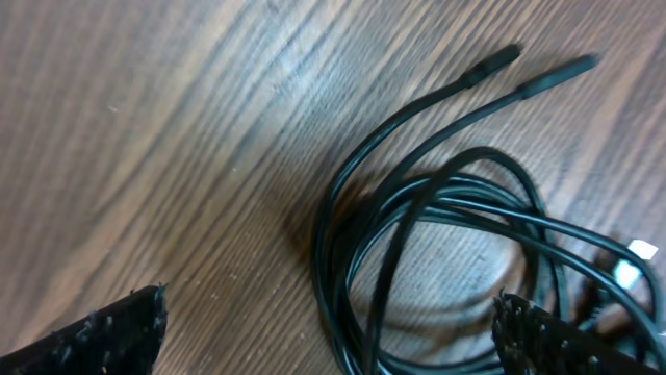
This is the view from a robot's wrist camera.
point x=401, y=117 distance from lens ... 146 mm
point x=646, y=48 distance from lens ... 146 mm
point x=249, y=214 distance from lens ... 151 mm
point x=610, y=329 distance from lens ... 165 mm
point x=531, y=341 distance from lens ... 78 mm
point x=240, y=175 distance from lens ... 148 mm
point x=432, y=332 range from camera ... 162 mm
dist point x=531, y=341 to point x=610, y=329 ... 129 mm
